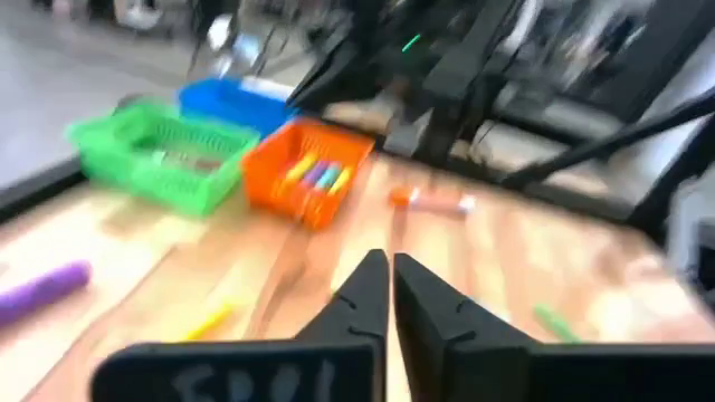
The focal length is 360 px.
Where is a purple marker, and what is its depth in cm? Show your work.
Position in the image: (48, 288)
Edges: (36, 278), (48, 303)
Size in pixels = sqrt((48 - 36)^2 + (303 - 278)^2) = 28 px
Actual size ≈ 1.9 cm
Depth = focal length * actual size / size in pixels = 360 * 1.9 / 28 = 24.4 cm
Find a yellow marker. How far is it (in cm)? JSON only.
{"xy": [304, 165], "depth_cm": 45.9}
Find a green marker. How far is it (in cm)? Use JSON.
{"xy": [550, 318], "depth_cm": 35.7}
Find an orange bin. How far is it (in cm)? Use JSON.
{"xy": [306, 135], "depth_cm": 48.6}
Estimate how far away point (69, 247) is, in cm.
29.5
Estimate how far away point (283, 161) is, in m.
0.460
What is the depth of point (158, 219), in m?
0.348
